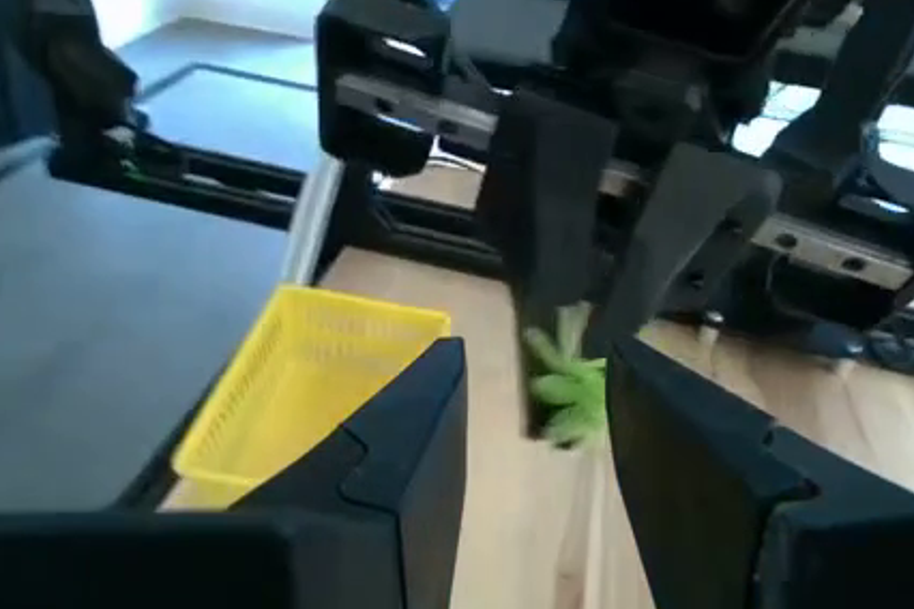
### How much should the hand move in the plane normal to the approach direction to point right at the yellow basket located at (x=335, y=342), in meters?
0.107 m to the left / 0.167 m down

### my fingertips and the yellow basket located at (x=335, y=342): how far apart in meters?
0.372 m

